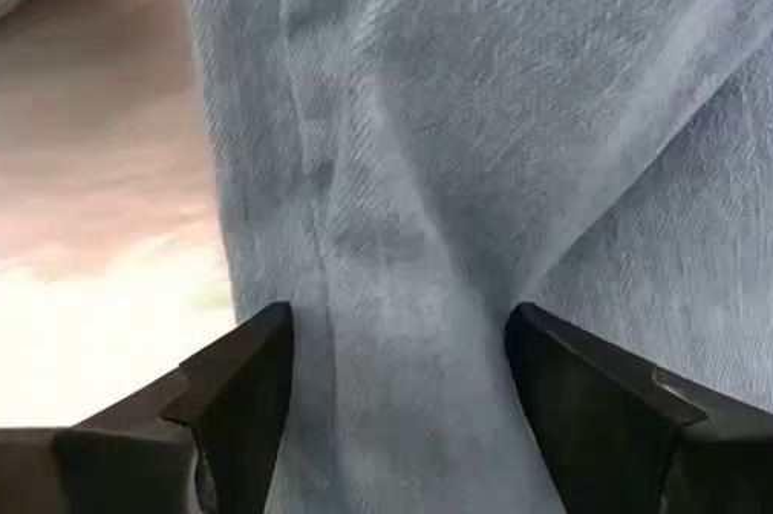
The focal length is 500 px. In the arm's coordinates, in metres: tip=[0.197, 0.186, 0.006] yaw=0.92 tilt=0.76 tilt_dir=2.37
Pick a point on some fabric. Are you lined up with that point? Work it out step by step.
Fabric: at (475, 193)
Where the gripper would land if lowered vertically: (400, 329)
Error right in the image: about 0.013 m
Error up in the image: about 0.024 m
Image right, in the arm's axes = (cos(yaw), sin(yaw)) = (cos(0.92), sin(0.92)) = (0.606, 0.796)
Image up, in the arm's axes = (-sin(yaw), cos(yaw)) = (-0.796, 0.606)
Move = error right * image right + error up * image up = 0.013 * (0.606, 0.796) + 0.024 * (-0.796, 0.606) = (-0.011, 0.025) m
New position = tip + move = (0.197, 0.186) + (-0.011, 0.025) = (0.186, 0.211) m
Distance to move = sqrt((-0.011)^2 + 0.025^2) = 0.027 m
Lined up (within 0.02 m)? 0.027 >= 0.02, so no
